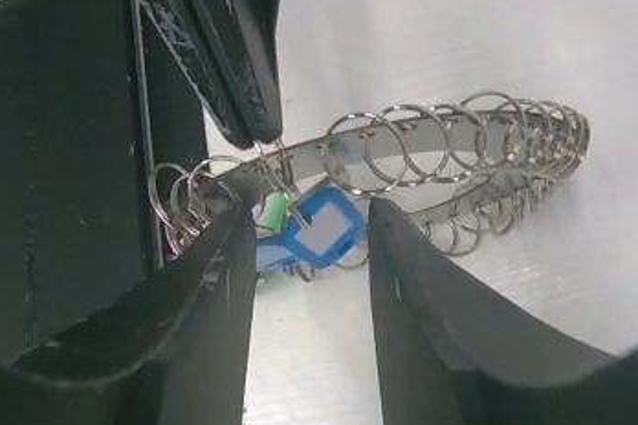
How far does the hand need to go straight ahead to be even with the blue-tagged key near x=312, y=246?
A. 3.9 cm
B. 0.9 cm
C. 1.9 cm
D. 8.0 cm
C. 1.9 cm
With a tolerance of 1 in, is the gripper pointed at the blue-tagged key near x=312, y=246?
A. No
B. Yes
A. No
